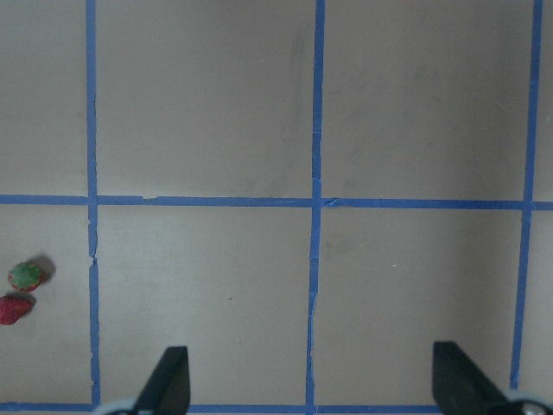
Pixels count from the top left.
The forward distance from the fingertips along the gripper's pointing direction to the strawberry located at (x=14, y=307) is 253 millimetres.
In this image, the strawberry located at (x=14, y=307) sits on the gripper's left.
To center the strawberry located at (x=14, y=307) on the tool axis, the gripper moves 294 millimetres to the left and 74 millimetres down.
